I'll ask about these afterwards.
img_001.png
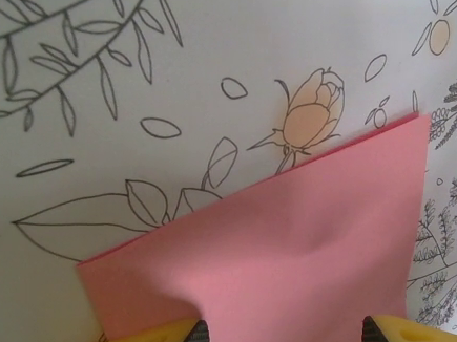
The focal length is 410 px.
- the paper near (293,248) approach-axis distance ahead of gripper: 0.016 m
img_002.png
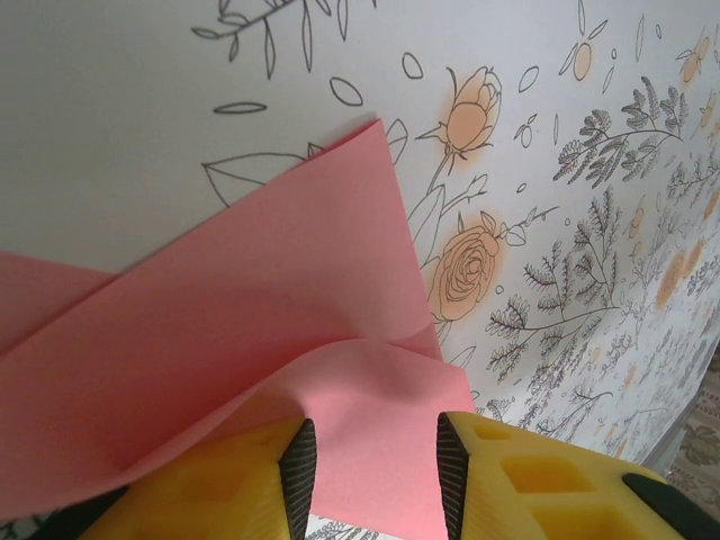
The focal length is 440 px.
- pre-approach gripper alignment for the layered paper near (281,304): 0.016 m left, 0.033 m up
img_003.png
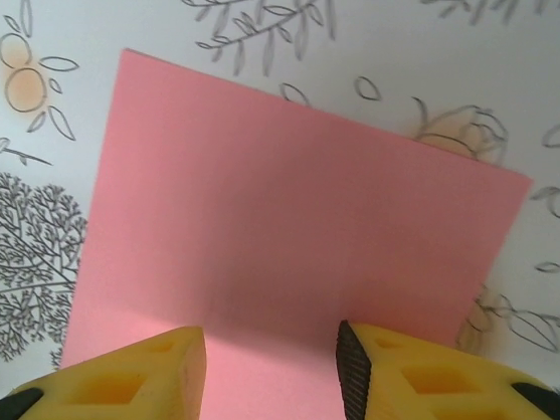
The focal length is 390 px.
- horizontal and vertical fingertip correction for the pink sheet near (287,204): 0.003 m right, 0.030 m up
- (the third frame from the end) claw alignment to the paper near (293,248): 0.003 m right, 0.013 m up
